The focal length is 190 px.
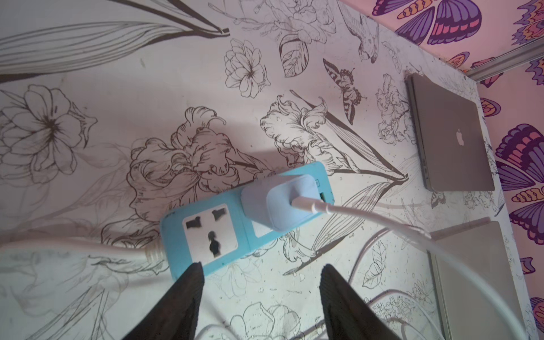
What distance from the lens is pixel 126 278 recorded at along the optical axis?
0.453ft

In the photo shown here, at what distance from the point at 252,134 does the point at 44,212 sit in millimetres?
165

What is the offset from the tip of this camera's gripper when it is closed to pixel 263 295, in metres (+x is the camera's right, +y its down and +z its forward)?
(0.000, 0.064, 0.086)

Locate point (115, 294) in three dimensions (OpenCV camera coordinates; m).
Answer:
(-0.104, 0.084, 0.134)

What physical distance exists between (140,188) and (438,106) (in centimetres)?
53.9

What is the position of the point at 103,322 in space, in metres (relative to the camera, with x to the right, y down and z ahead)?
(-0.108, 0.099, 0.129)

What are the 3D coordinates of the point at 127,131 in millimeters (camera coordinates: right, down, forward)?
(-109, -26, 153)

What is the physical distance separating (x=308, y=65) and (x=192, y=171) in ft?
0.669

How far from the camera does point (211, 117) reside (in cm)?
18.7

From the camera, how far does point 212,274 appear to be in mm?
164

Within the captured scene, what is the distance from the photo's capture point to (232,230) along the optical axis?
147 millimetres

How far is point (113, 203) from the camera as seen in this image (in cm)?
14.2

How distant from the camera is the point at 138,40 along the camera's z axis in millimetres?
168

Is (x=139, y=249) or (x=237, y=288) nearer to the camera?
(x=139, y=249)

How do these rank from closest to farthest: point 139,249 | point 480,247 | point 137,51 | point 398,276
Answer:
point 139,249 < point 137,51 < point 398,276 < point 480,247

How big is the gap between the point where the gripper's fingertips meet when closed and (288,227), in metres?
0.033

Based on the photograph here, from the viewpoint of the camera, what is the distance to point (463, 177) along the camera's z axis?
39.2 centimetres

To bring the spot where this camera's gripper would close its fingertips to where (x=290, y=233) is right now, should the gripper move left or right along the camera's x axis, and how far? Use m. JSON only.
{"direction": "right", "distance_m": 0.029}

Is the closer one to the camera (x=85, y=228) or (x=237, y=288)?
(x=85, y=228)

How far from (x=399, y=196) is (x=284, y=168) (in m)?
0.218

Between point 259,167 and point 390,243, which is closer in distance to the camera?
point 259,167

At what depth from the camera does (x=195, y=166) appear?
0.173m

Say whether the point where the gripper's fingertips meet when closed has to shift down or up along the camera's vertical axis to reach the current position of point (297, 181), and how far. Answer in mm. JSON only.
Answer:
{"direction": "up", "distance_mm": 41}

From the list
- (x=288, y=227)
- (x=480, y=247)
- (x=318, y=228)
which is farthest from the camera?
(x=480, y=247)

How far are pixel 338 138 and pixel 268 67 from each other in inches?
5.06

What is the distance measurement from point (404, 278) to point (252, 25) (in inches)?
15.03

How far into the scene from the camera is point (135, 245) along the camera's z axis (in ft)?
0.472
